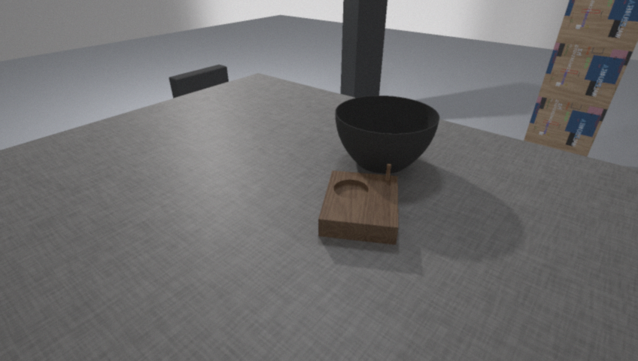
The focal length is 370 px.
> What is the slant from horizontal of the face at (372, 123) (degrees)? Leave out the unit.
64
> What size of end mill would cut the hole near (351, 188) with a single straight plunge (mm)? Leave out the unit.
38
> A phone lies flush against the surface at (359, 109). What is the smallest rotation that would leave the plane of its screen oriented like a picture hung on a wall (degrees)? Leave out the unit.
11
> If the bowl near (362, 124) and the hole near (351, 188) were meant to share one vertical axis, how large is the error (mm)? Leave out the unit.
115
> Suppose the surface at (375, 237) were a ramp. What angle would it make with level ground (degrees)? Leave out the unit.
90
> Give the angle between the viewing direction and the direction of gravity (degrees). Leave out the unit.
58
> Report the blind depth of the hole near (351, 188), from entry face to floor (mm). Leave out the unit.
6
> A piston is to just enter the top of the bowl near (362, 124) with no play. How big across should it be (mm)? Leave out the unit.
128
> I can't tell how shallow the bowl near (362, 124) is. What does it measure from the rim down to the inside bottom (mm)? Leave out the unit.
63
